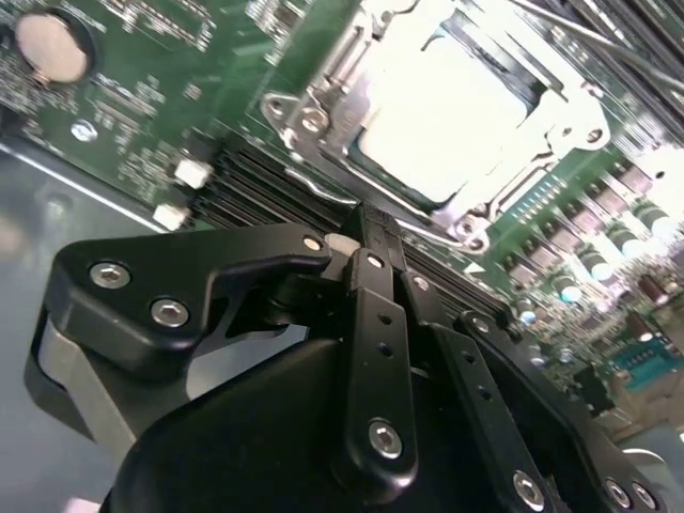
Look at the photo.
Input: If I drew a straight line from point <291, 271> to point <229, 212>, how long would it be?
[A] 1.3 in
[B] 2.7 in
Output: [B]
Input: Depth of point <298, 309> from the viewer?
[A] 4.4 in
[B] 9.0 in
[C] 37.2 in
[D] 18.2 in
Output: [A]
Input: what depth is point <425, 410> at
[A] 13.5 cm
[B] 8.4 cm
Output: [B]
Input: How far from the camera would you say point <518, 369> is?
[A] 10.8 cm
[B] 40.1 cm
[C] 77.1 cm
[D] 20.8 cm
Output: [A]
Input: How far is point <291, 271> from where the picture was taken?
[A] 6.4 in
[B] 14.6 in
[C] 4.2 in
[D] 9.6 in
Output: [C]
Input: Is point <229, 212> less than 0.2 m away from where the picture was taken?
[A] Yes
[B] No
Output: [A]
